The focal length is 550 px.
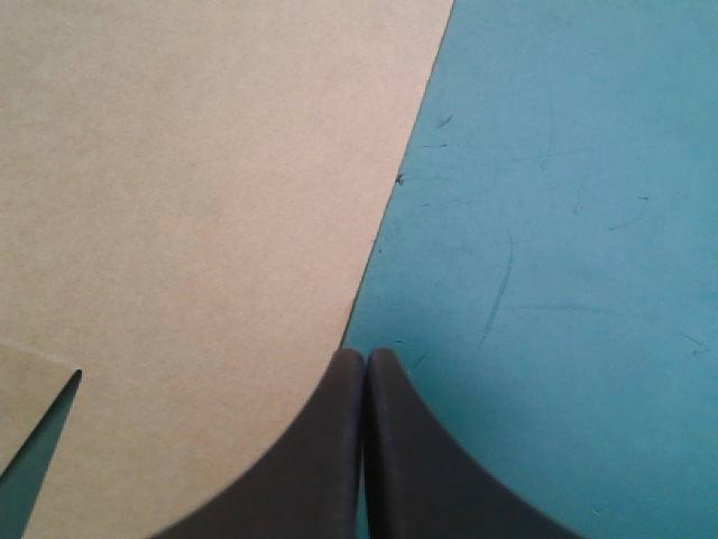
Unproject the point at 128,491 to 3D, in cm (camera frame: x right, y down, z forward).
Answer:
(-9.2, 10.0, 22.5)

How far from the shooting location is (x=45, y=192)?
247 mm

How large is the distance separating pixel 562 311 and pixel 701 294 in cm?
5.4

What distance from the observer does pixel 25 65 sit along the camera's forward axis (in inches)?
10.12

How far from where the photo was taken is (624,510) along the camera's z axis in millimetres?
213

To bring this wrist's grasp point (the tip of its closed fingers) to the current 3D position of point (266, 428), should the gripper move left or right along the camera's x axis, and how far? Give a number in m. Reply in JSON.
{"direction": "left", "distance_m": 0.038}

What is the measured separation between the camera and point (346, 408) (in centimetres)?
9.2

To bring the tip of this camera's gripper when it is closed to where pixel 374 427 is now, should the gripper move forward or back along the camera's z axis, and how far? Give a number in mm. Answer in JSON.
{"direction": "back", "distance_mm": 28}

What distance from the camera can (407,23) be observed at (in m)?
0.248

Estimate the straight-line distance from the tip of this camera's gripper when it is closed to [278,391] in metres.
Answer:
0.114

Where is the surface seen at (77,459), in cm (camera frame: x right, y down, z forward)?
(-11.4, 8.8, 22.9)

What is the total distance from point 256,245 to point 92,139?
0.089 metres

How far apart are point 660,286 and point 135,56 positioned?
247mm

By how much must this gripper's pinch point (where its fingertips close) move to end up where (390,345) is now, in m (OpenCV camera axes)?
(0.012, 0.010, 0.106)

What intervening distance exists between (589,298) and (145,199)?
0.192m

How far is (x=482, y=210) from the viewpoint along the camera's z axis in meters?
0.234

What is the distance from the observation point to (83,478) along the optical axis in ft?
0.746

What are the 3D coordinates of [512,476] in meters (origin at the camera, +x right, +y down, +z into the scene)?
(0.060, 0.091, 0.217)

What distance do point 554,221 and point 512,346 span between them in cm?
5.5

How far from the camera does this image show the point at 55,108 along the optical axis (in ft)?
0.830

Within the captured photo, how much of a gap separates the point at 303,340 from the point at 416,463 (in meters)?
0.157

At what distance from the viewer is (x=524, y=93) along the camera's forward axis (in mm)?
240
